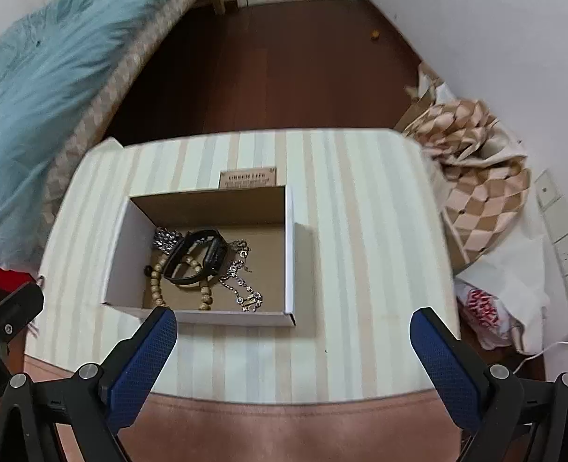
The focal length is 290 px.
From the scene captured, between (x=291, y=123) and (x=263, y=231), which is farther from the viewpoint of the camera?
(x=291, y=123)

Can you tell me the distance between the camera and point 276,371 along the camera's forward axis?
257 mm

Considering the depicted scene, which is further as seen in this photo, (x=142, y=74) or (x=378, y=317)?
(x=142, y=74)

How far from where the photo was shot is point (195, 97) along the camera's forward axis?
3.878ft

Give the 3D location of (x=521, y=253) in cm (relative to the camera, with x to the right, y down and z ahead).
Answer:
(58.7, 5.7, 53.5)

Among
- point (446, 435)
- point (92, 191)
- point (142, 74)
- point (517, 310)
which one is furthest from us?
point (142, 74)

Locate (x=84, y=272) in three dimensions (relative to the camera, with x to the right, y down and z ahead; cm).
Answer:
(-27.3, 5.7, 32.4)

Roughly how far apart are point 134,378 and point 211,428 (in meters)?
0.220

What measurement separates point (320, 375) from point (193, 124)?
1.103 metres

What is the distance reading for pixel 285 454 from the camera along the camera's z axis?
21.7 cm

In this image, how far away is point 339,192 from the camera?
13.43 inches

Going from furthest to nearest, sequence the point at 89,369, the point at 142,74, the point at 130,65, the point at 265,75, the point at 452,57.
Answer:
the point at 142,74, the point at 265,75, the point at 452,57, the point at 130,65, the point at 89,369

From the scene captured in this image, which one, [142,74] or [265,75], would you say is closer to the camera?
[265,75]

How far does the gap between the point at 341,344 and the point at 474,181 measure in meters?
0.599

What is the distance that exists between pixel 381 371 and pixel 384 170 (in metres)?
0.241

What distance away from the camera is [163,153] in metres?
0.402

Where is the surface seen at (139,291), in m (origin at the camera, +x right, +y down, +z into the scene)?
(-0.163, 0.068, 0.292)

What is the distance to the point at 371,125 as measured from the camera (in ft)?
3.310

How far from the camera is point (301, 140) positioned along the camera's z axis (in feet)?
1.263

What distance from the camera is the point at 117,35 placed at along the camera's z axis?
0.554 m

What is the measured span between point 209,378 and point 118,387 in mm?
220

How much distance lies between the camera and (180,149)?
400mm

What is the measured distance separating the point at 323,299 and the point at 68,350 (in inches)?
13.09
